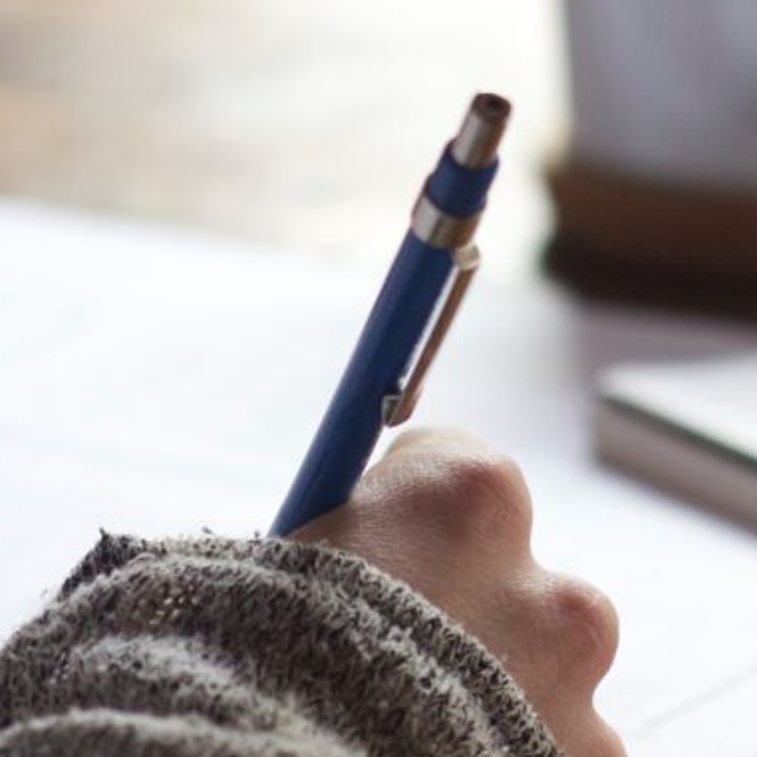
Operator: Give the depth of the point at [642, 473] relative to the camera. (Unit: millimetres)
Robot: 797
Operator: The point at [636, 459] is how far from the camera (millimetres)?
Robot: 801
Operator: Compute the depth of the pen at [402, 316] in camera coordinates. (Unit: millimetres)
Robot: 565
